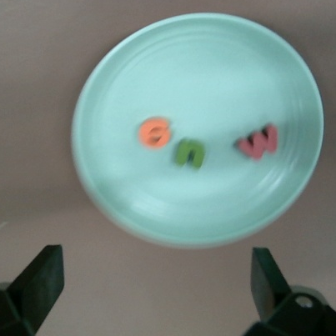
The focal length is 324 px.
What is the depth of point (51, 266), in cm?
13.6
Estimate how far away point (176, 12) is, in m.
0.24
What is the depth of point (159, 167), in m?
0.28
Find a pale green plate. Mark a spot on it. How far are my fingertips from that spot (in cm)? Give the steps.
Where the fingertips would meet: pixel (159, 254), depth ≈ 16.4 cm
Pale green plate: pixel (196, 44), depth ≈ 24.4 cm
Forward = object depth - fingertip depth = 24.4 - 16.4 = 8.0 cm
Right of the fingertips ≈ 2.2 cm
Down from the fingertips ≈ -13.0 cm
Total distance = sqrt(forward^2 + right^2 + down^2) = sqrt(8.0^2 + 2.2^2 + (-13.0)^2) = 15.4 cm
